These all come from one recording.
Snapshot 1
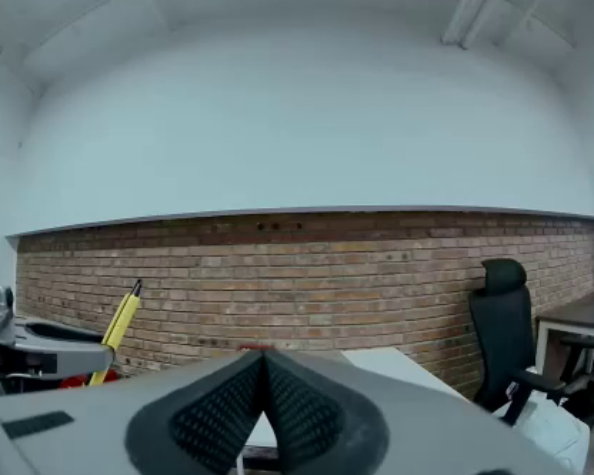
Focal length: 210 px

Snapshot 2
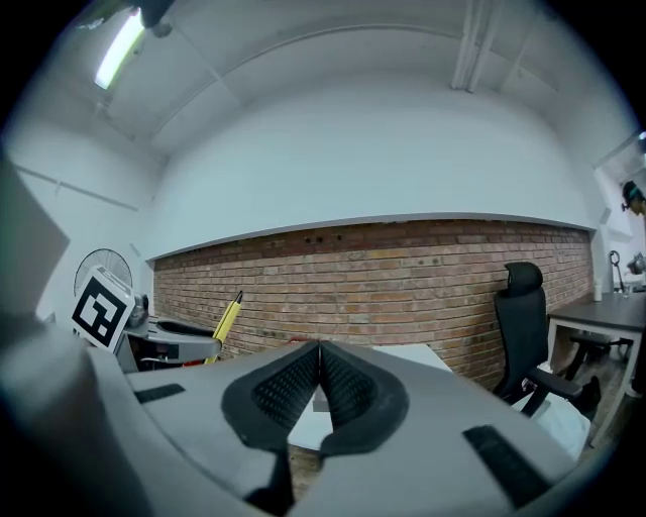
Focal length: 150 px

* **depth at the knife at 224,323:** 19.5 centimetres
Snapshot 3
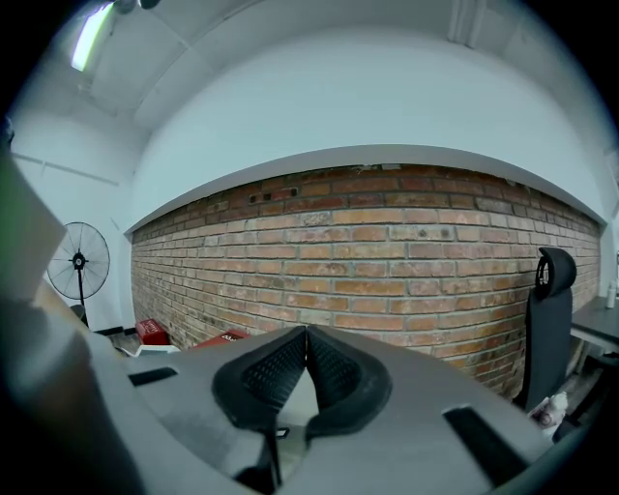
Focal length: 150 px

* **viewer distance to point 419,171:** 39.1 centimetres
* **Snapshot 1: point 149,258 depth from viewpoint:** 100.8 centimetres
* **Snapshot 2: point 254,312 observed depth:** 92.0 centimetres
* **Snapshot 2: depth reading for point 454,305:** 63.8 centimetres
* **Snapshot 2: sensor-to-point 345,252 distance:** 82.7 centimetres
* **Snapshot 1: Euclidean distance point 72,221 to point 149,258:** 59.5 centimetres
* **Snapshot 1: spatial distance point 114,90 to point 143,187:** 88.1 centimetres
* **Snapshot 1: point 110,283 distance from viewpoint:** 98.5 centimetres
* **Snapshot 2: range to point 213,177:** 101.7 centimetres
